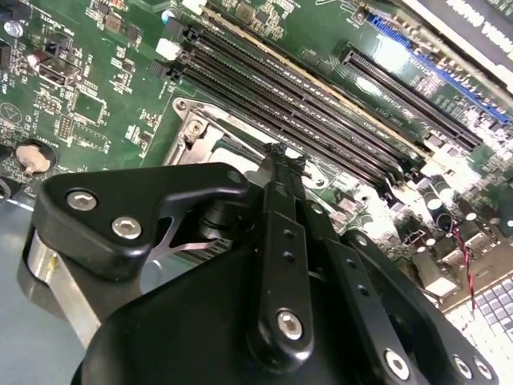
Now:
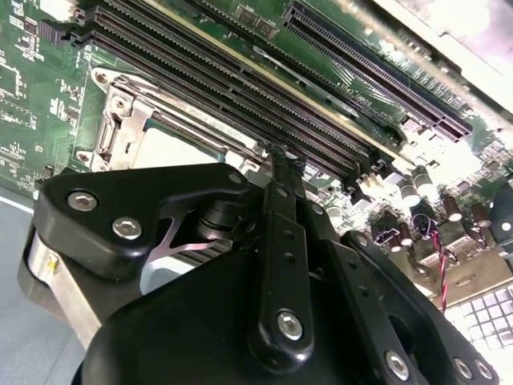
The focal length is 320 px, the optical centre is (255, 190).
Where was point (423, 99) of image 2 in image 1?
[445, 117]
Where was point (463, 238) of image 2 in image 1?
[479, 235]
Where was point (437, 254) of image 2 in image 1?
[457, 251]
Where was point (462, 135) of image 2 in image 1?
[475, 145]
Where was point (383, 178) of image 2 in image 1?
[415, 184]
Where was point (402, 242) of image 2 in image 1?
[427, 242]
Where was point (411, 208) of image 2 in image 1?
[434, 211]
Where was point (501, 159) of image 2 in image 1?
[503, 166]
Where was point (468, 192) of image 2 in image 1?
[478, 196]
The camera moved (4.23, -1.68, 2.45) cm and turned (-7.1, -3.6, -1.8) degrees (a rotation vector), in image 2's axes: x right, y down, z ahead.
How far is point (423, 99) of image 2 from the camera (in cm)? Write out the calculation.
In image 1: (445, 117)
Lens distortion: small
Corrected for the turn = (445, 117) rotated by (7.1, 3.6, 1.8) degrees = (484, 77)
Parallax in x = 484 - 423 = 61 px
Pixels from centre = 484 - 255 = 229 px
Depth = (focal length * move right - pixels from centre * move ahead) / parallax = (320 * 4.23 - 229 * 2.45) / 61 = (1353.6 - 561.05) / 61 = 792.55 / 61 = 13.0 cm
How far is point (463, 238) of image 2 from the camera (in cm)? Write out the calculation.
In image 1: (479, 235)
Lens distortion: small
Corrected for the turn = (479, 235) rotated by (7.1, 3.6, 1.8) degrees = (507, 204)
Parallax in x = 507 - 463 = 44 px
Pixels from centre = 507 - 255 = 252 px
Depth = (focal length * move right - pixels from centre * move ahead) / parallax = (320 * 4.23 - 252 * 2.45) / 44 = (1353.6 - 617.4) / 44 = 736.2 / 44 = 16.7 cm
